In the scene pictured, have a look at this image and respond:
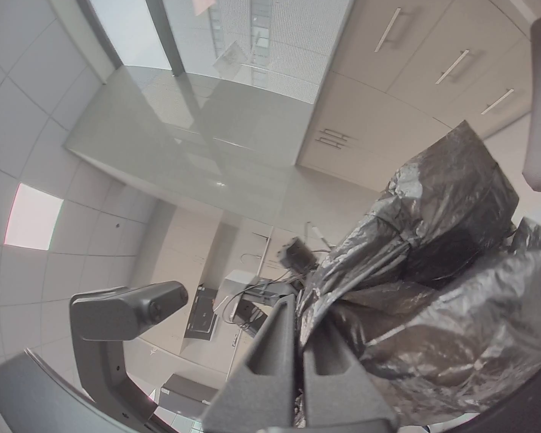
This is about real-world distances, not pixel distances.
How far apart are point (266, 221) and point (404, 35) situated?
1.12m

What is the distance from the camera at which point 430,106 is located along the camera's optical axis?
0.49 metres

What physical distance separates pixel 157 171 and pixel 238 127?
65.0 centimetres

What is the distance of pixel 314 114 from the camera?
79.6 centimetres

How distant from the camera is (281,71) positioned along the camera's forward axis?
1.16m

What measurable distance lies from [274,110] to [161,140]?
88.3 centimetres

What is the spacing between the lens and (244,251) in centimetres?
281.8

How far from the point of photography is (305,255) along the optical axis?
34.4cm

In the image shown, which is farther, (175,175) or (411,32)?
(175,175)

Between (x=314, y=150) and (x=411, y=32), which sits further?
(x=314, y=150)

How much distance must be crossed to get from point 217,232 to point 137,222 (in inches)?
46.89

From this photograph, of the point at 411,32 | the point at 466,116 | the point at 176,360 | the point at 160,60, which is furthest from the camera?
the point at 176,360

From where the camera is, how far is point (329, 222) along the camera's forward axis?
1.26 metres

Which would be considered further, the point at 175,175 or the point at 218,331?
the point at 218,331

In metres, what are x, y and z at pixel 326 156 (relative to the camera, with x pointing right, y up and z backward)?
(0.328, 0.357, -1.100)

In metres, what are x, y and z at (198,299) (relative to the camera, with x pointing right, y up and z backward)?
(-1.018, -1.166, -2.628)

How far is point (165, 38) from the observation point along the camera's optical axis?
3.444 ft

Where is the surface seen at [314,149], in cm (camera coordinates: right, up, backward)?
(25.2, 38.7, -107.2)

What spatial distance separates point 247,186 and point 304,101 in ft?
2.78

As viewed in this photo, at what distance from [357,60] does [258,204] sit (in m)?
0.95

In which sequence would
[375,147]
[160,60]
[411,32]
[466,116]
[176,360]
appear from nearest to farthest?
1. [411,32]
2. [466,116]
3. [375,147]
4. [160,60]
5. [176,360]

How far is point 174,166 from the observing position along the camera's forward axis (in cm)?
127.0

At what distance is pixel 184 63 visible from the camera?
1331mm
